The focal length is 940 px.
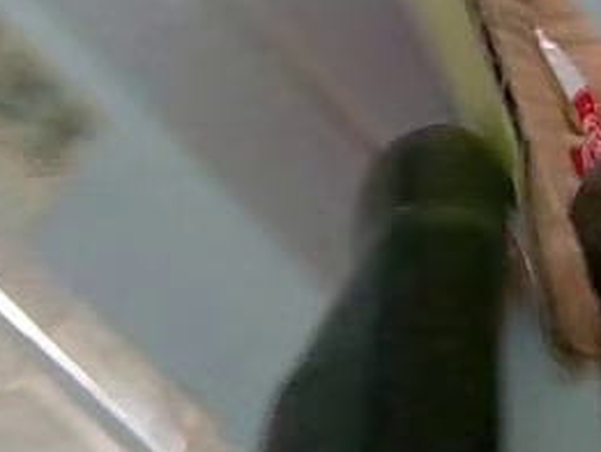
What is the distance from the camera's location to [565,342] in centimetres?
9.0

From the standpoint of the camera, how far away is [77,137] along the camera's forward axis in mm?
134

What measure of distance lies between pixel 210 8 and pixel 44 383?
807 mm

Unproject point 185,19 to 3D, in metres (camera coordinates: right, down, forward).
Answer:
(-0.017, -0.031, 0.140)

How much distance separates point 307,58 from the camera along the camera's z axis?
0.490 feet

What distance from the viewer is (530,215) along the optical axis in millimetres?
101

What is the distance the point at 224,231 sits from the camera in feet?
0.43

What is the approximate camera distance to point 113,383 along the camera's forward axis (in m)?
0.91

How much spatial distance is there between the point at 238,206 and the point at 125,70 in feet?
0.08

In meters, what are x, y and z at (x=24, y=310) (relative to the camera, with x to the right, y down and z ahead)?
(-0.245, 0.071, 0.920)

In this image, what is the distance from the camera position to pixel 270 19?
0.492 ft

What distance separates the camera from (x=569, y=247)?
95 millimetres

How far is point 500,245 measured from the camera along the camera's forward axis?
0.08m

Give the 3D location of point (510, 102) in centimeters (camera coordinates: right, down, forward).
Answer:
(2.6, -1.5, 11.3)
